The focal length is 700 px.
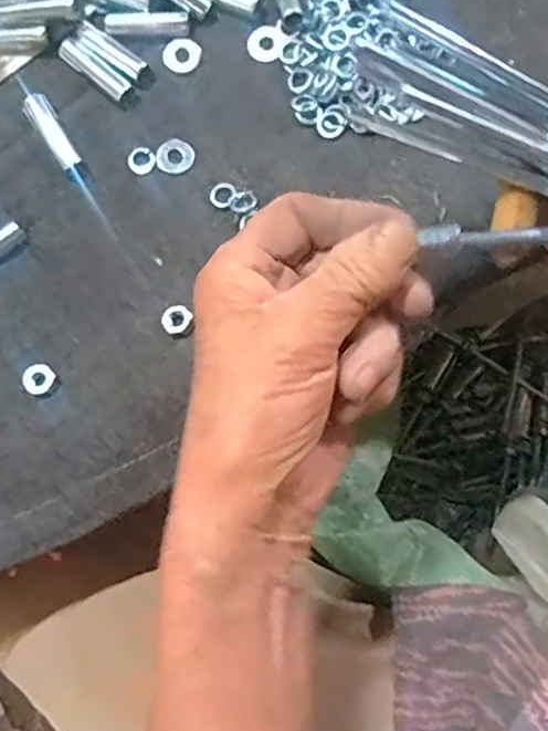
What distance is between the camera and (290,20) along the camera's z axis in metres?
0.347

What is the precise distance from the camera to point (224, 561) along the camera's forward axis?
23.2 centimetres

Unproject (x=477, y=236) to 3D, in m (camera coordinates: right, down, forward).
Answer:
(0.072, -0.046, 0.252)

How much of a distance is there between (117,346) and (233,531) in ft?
0.418

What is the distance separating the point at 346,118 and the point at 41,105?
0.153m

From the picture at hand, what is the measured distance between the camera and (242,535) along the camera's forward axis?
0.764ft

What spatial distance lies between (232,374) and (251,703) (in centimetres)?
10.8

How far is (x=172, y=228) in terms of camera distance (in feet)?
1.110

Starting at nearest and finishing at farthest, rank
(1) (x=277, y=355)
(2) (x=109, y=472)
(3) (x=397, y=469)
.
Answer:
(1) (x=277, y=355) < (2) (x=109, y=472) < (3) (x=397, y=469)

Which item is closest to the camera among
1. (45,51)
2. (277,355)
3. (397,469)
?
(277,355)

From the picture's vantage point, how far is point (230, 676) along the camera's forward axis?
0.237 m

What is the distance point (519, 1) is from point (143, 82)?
19.7 cm

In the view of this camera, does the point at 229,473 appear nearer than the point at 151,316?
Yes

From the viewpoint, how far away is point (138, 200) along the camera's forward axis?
0.340 meters

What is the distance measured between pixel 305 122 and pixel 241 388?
0.581 ft

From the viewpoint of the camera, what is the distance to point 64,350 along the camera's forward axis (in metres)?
0.328

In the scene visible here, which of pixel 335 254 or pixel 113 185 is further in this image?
pixel 113 185

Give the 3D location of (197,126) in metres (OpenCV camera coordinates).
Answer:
(-0.039, -0.121, 0.349)

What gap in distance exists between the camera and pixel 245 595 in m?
0.240

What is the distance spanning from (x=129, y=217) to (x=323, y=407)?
16.3cm

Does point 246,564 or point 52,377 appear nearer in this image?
point 246,564

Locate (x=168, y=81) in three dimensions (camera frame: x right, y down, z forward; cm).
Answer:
(-5.5, -14.7, 35.2)

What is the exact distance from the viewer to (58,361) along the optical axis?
32.7cm
